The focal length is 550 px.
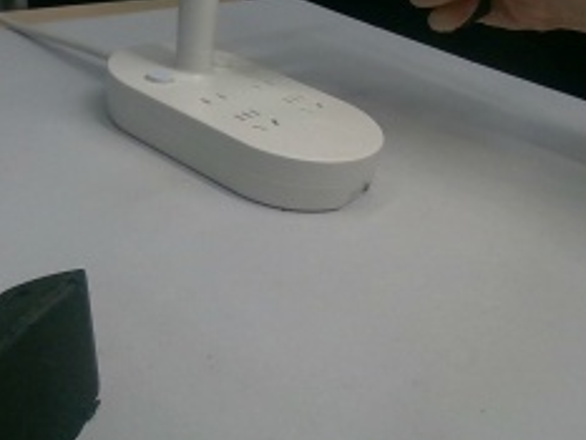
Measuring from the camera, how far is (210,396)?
0.182 meters

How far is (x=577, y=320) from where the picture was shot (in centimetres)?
24.9

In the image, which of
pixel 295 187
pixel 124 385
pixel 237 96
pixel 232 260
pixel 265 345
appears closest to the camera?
pixel 124 385

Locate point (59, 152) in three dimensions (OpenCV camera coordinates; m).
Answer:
(-0.123, -0.036, 0.294)

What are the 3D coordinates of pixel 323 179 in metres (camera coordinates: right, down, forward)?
(0.015, -0.020, 0.276)

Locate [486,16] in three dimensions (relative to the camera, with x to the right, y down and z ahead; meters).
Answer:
(0.144, -0.151, 0.409)

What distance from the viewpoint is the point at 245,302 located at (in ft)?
0.731

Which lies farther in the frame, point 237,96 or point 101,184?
point 237,96

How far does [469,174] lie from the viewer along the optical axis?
359mm

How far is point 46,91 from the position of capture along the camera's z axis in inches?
13.84

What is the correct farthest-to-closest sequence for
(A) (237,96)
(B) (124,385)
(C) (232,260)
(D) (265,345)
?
(A) (237,96) > (C) (232,260) > (D) (265,345) > (B) (124,385)

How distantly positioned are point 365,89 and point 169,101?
20.7 cm

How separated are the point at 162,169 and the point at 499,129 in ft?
0.911

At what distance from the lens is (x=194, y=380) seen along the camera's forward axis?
18.6cm

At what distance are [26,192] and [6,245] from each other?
1.61 inches

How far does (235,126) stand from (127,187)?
0.205ft

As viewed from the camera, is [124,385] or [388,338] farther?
[388,338]

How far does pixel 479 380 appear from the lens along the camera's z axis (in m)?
0.208

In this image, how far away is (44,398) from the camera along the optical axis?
0.231 ft

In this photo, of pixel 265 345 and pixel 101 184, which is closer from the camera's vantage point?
pixel 265 345

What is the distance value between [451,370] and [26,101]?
28.5cm

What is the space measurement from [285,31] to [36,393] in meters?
0.519

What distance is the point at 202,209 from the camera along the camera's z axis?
272 mm
